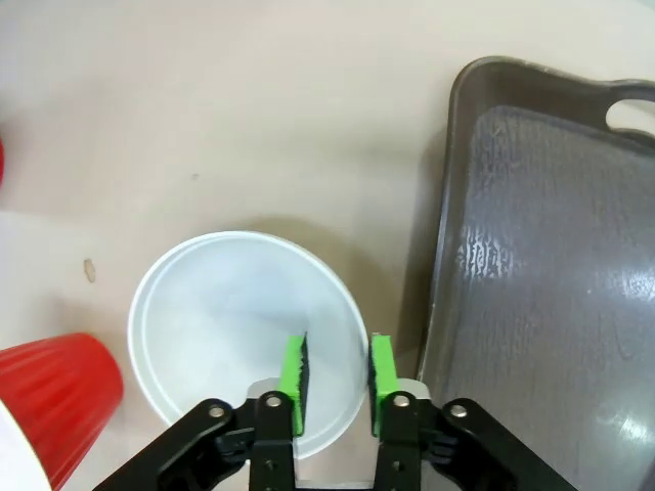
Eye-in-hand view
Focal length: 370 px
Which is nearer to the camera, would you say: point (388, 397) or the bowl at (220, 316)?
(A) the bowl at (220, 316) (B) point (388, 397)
B
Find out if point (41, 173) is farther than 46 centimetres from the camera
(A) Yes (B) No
B
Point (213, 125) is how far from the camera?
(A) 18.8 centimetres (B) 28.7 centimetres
A
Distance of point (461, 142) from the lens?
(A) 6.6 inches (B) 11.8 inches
A
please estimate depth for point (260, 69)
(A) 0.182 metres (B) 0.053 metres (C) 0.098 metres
A
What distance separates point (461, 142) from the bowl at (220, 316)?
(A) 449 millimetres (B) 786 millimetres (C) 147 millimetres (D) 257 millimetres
C
